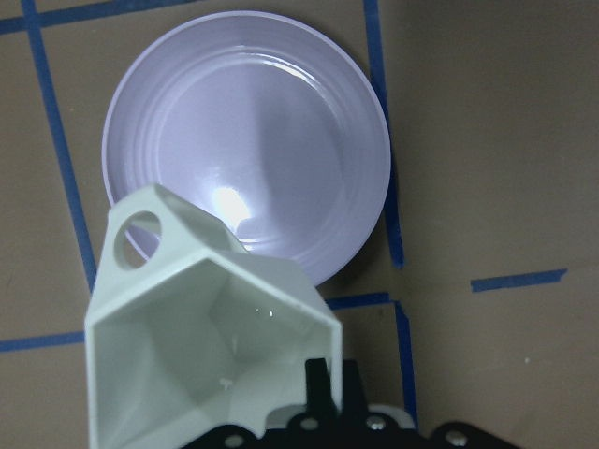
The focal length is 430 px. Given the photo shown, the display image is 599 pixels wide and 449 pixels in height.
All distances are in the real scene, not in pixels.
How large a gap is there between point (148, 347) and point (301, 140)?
0.643 feet

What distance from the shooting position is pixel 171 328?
0.171 metres

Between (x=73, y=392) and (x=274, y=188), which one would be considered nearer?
(x=274, y=188)

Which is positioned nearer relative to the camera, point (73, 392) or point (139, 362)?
point (139, 362)

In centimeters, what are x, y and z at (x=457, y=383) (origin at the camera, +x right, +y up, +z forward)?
(12.7, -13.2, 35.7)

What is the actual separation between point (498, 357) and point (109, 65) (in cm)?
37.5

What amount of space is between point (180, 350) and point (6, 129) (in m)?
0.256

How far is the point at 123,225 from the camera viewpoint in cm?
15.6

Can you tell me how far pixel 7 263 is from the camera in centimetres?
34.2

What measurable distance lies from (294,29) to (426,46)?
95mm

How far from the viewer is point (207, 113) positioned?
0.311 meters

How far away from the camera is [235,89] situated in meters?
0.307

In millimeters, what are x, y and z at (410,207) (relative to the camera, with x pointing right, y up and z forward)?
(81, 13, 327)

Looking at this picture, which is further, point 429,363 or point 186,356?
point 429,363

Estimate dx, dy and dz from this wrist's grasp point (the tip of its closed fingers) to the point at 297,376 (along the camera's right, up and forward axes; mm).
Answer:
(-15, -6, 22)

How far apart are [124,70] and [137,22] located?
0.112 feet

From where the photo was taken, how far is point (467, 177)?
0.322 meters

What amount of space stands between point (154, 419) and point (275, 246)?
0.617 ft

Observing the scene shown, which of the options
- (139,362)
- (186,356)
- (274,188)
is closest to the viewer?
(139,362)

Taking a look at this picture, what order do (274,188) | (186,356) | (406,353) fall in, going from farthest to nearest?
(406,353)
(274,188)
(186,356)

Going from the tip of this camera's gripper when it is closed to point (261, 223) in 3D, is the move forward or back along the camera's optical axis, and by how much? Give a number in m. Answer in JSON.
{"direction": "forward", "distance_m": 0.166}

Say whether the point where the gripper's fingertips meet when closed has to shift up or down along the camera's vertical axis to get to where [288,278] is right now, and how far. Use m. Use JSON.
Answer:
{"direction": "up", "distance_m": 0.038}

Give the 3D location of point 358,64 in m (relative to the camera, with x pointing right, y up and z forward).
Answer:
(0.039, 0.113, 0.306)

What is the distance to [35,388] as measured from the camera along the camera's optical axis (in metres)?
0.364

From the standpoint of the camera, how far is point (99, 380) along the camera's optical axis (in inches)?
5.25

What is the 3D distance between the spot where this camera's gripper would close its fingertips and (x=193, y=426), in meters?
0.055

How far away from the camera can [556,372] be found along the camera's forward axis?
0.354 metres
